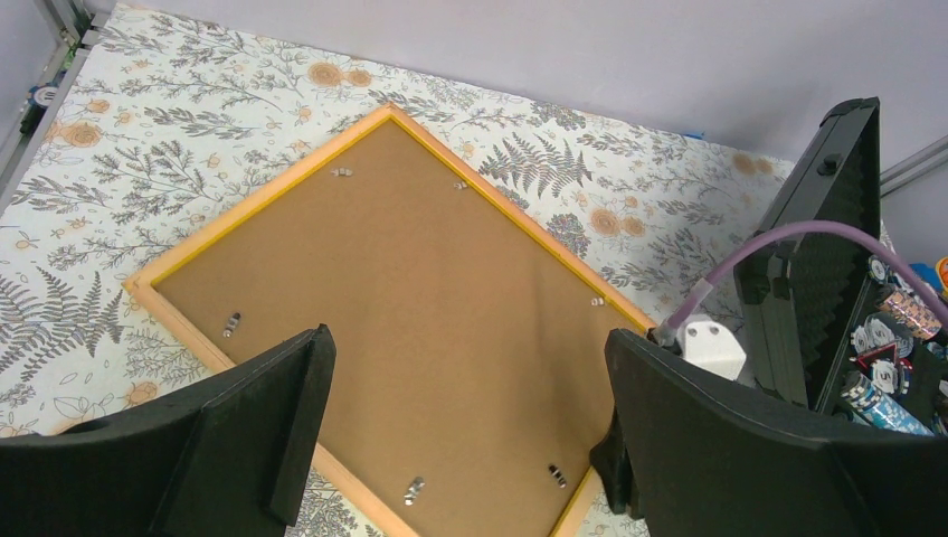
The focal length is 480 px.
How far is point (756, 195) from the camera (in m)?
0.702
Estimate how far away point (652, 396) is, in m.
0.112
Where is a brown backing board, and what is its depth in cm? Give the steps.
Position in the image: (384, 254)
Edges: (269, 192), (590, 494)
Apparent size = √((590 − 269)² + (494 − 192)²) = 441 px
Real size ≈ 42.7 cm
Distance = focal length × real size ÷ apparent size = 480 × 42.7 ÷ 441 = 46.5 cm
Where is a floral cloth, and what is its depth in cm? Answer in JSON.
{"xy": [202, 105], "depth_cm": 51.6}
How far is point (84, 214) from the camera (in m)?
0.436
